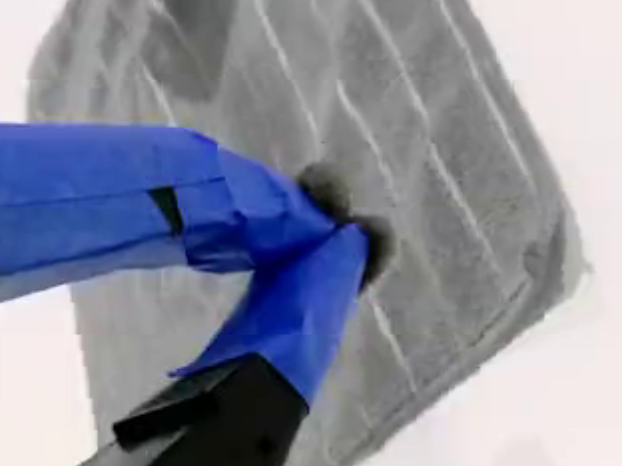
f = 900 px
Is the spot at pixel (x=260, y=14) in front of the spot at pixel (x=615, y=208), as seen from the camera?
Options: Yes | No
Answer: No
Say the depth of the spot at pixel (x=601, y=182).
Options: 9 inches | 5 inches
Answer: 9 inches
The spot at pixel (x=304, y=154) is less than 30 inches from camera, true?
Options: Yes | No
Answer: Yes
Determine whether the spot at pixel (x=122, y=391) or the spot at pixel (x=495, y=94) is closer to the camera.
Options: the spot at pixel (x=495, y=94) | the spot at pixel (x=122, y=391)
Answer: the spot at pixel (x=495, y=94)
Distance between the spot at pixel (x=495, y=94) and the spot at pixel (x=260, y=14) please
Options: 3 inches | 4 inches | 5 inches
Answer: 5 inches
